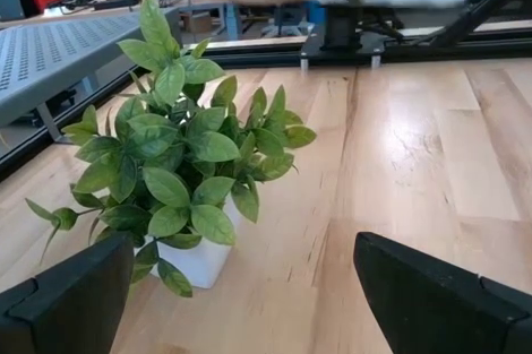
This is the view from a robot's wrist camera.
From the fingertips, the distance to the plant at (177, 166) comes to 8.6 centimetres.
